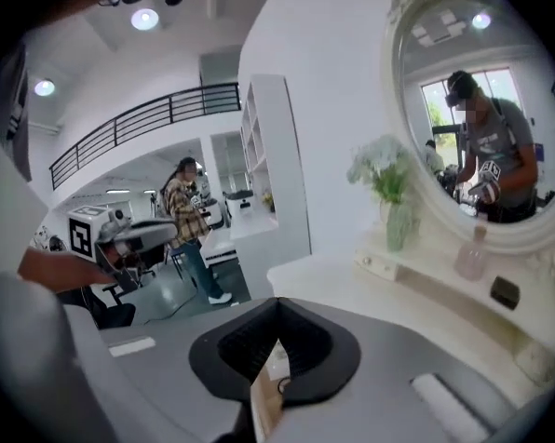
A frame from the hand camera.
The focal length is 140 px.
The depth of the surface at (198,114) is 2458 mm.
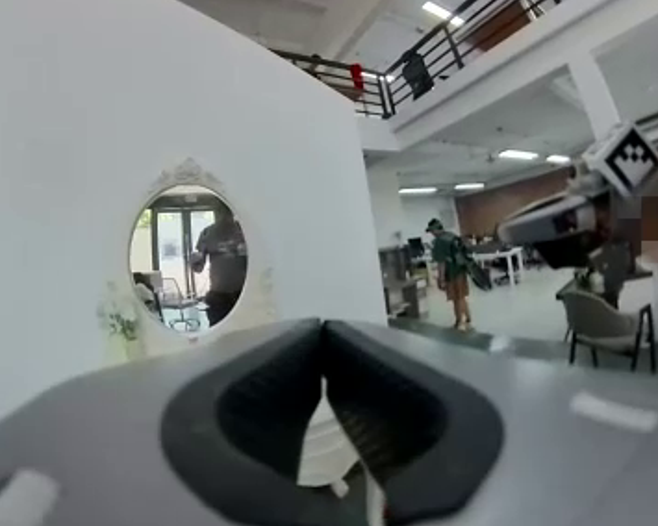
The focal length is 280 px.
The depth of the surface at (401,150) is 4302 mm.
